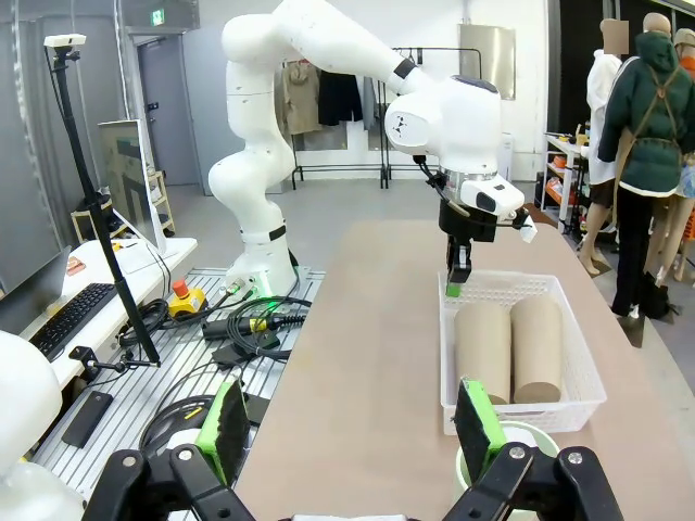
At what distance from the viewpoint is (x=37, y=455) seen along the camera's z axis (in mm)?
570

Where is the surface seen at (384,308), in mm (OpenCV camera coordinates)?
(69, 66, 726)

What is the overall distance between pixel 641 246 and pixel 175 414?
2.19m

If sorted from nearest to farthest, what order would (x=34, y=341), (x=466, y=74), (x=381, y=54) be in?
1. (x=381, y=54)
2. (x=34, y=341)
3. (x=466, y=74)

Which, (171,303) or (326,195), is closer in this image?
(171,303)

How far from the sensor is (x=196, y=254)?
121.76 inches

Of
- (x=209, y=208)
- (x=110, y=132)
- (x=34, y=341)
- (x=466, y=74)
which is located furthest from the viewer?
(x=209, y=208)

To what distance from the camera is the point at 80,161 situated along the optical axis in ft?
1.67

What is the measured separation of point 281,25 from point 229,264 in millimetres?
2451

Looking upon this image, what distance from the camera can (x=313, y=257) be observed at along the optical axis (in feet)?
8.95

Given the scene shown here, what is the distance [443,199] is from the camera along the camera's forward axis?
0.55m

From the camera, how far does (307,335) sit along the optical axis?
2.209ft

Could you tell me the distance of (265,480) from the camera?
427 mm

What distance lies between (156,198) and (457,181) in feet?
10.52

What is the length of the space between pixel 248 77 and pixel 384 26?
11.536 feet

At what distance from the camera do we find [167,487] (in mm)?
85

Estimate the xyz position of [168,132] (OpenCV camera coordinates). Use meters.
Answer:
(-2.300, -1.805, 4.504)

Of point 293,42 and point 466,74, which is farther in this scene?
point 466,74

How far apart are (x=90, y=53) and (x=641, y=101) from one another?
382.1cm

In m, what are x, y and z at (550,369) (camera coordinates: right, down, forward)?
(0.259, 0.123, 0.449)

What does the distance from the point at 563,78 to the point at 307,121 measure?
9.083 ft

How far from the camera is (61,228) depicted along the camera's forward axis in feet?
8.16

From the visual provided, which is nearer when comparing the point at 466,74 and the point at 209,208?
the point at 466,74
